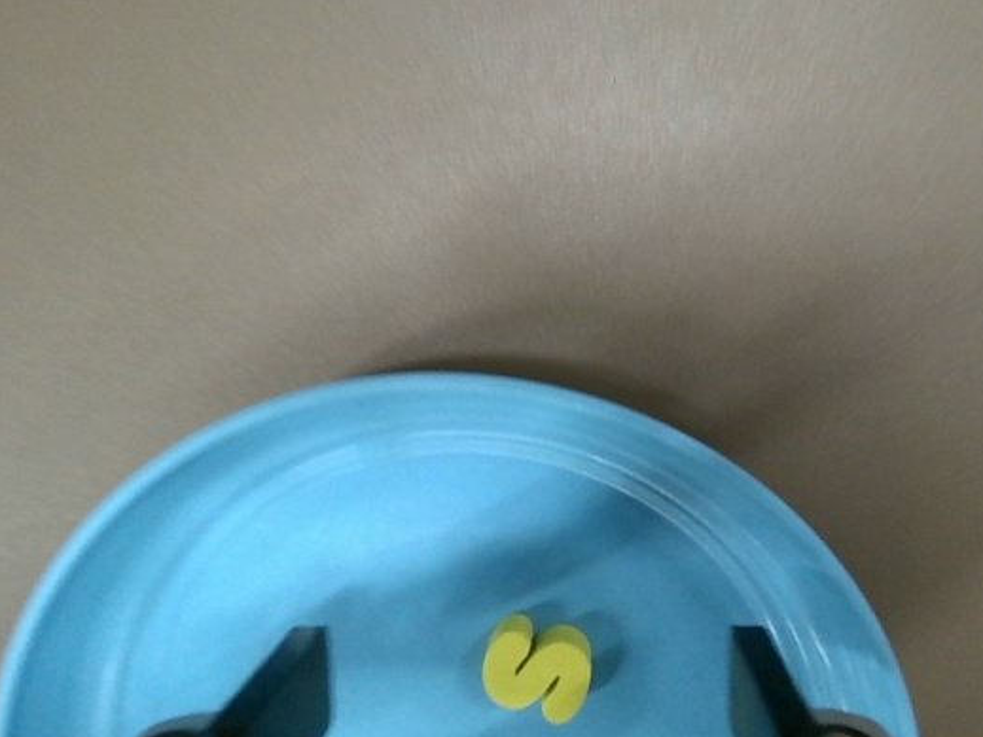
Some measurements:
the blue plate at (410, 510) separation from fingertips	4.1 centimetres
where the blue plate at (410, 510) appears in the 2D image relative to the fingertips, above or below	above
